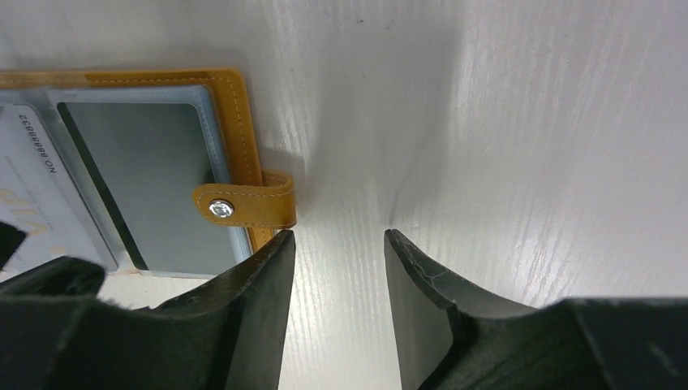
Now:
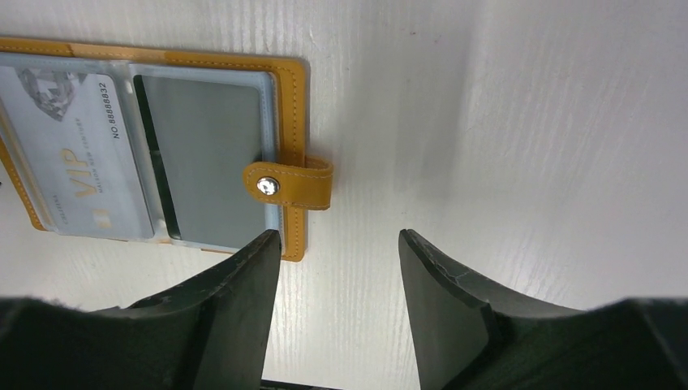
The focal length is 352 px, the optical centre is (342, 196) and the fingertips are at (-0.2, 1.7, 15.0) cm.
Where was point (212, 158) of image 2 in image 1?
[160, 184]
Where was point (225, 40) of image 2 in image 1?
[154, 52]
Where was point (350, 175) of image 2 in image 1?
[317, 186]
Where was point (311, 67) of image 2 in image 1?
[251, 73]
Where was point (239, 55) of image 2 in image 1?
[167, 69]
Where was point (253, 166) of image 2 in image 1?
[201, 189]
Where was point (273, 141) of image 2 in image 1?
[221, 160]
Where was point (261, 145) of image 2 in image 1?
[209, 165]
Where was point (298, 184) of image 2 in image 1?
[254, 203]
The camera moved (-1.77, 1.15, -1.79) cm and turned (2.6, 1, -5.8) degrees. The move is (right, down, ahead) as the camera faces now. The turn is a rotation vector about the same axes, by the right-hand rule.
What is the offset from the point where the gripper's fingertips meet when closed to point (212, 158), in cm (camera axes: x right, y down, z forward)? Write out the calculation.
In image 1: (160, 184)
Lens distortion: small
Without the rotation = (160, 184) rotated by (-2.6, -1, 5.8) degrees = (154, 181)
Shift in x = 154 - 212 = -58 px
Pixels from centre = 154 - 342 = -188 px
Depth = (focal length * move right - pixels from centre * move ahead) / shift = (352 * (-1.77) - (-188) * (-1.79)) / (-58) = (-623.04 - 336.52) / (-58) = -959.56 / (-58) = 16.5 cm
Right of the camera = (x - centre x) * depth / focal length = (212 - 342) * 16.5 / 352 = -6.1 cm
Down from the camera = (y - centre y) * depth / focal length = (158 - 196) * 16.5 / 352 = -1.8 cm
From the fingertips = (right, down, depth) - fingertips = (-6.1, -1.8, 16.5) - (-0.2, 1.7, 15.0) = (-5.9, -3.5, 1.5) cm
Between the fingers? no
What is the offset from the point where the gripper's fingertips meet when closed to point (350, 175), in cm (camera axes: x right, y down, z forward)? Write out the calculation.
In image 1: (317, 186)
Lens distortion: small
Without the rotation = (317, 186) rotated by (-2.6, -1, 5.8) degrees = (311, 199)
Shift in x = 311 - 350 = -39 px
Pixels from centre = 311 - 342 = -31 px
Depth = (focal length * move right - pixels from centre * move ahead) / shift = (352 * (-1.77) - (-31) * (-1.79)) / (-39) = (-623.04 - 55.49) / (-39) = -678.53 / (-39) = 17.4 cm
Right of the camera = (x - centre x) * depth / focal length = (350 - 342) * 17.4 / 352 = 0.4 cm
Down from the camera = (y - centre y) * depth / focal length = (175 - 196) * 17.4 / 352 = -1.0 cm
From the fingertips = (right, down, depth) - fingertips = (0.4, -1.0, 17.4) - (-0.2, 1.7, 15.0) = (0.6, -2.7, 2.4) cm
Between the fingers? no
